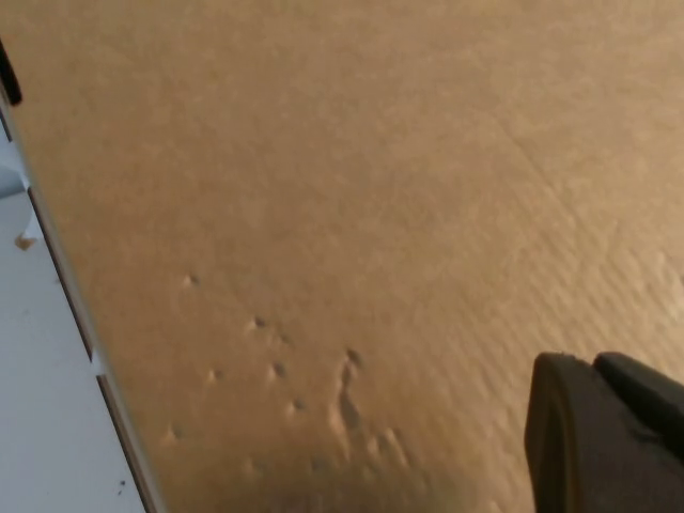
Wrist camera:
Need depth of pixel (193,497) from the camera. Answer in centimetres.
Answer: Somewhere near 12.8 cm.
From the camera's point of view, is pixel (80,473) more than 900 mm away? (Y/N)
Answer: N
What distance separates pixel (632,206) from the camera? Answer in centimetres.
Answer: 18.4 cm or so.
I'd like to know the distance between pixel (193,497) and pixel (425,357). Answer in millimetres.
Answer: 58 mm
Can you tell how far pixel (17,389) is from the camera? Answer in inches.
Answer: Maybe 16.5 in.
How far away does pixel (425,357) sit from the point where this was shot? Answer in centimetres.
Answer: It's about 15.0 cm away.
